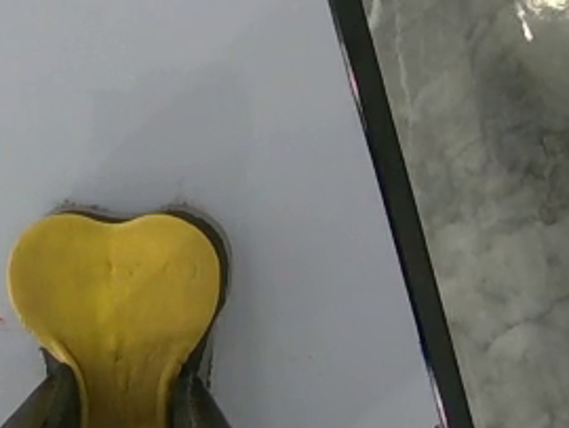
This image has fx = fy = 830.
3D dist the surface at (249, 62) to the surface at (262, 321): 4.9 centimeters
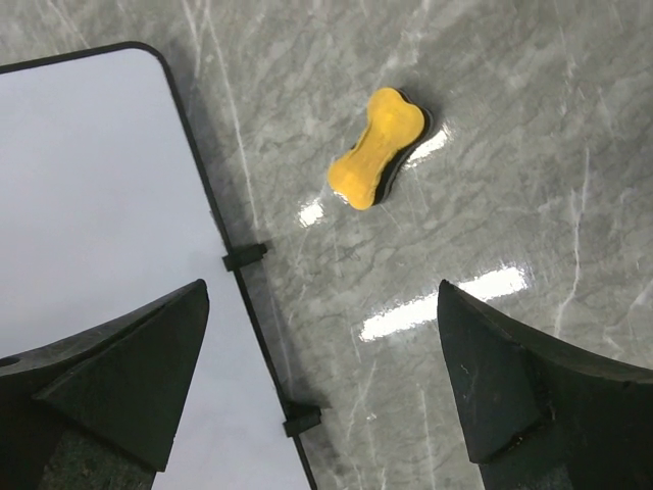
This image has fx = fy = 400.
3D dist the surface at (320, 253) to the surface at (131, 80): 19.9 centimeters
